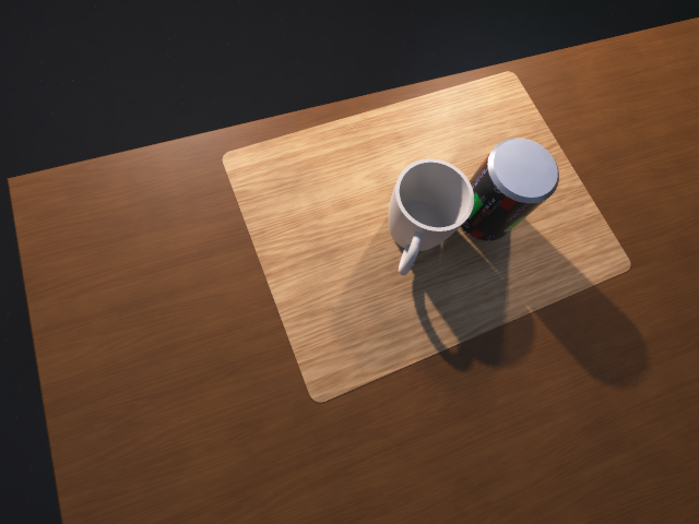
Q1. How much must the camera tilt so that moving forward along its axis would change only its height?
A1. 19°.

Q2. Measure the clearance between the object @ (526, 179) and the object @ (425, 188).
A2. 0.9 centimeters.

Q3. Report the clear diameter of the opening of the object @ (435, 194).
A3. 7.4 centimeters.

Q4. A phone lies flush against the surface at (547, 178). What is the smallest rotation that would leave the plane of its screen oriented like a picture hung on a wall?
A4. 90°.

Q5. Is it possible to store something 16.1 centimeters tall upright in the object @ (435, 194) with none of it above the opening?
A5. No.

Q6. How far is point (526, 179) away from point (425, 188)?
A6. 11.6 centimeters.

